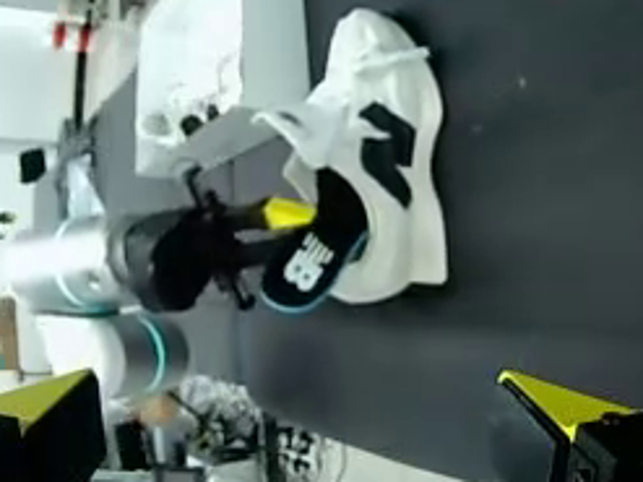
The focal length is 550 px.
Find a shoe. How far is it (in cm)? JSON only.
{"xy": [368, 121], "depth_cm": 47.5}
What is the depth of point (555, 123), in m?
0.404
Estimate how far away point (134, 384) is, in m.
0.488
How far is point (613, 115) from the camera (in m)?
0.362
